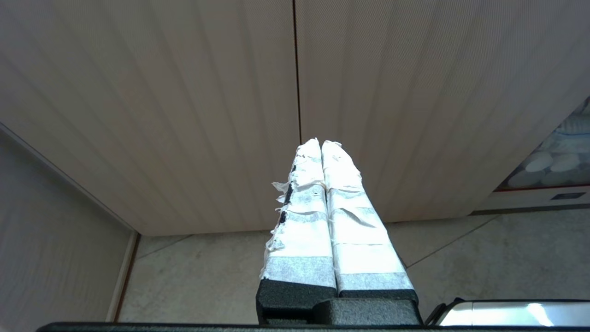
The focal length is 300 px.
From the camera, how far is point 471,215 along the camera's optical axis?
0.838 meters

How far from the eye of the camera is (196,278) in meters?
0.772

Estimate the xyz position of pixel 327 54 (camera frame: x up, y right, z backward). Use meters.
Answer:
(0.135, 0.037, -0.349)

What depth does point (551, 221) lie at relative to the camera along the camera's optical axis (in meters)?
0.819

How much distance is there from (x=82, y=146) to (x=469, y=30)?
22.07 inches

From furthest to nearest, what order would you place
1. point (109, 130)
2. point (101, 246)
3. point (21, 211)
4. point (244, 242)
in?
point (244, 242) → point (101, 246) → point (21, 211) → point (109, 130)

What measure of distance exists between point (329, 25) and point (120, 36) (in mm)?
225

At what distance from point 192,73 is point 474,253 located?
801 mm

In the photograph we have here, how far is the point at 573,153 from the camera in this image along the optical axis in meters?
0.674

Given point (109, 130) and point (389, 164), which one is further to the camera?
point (389, 164)

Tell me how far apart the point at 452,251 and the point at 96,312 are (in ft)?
2.873

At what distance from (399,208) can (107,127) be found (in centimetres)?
61.9

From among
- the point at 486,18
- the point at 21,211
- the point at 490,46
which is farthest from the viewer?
the point at 21,211

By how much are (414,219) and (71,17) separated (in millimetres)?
775

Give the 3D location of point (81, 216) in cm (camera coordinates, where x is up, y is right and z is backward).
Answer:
(-10.1, -46.3, -64.1)

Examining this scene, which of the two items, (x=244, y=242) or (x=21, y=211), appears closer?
(x=21, y=211)

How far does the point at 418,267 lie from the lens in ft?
2.519

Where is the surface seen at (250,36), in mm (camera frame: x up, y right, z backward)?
(145, -49, -325)

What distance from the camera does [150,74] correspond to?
0.361 metres

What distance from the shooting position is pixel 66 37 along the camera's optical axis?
1.046ft

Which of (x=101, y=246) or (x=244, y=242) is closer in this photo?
(x=101, y=246)

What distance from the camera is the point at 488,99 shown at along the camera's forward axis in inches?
16.83

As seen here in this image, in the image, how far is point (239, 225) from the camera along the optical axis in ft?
2.479
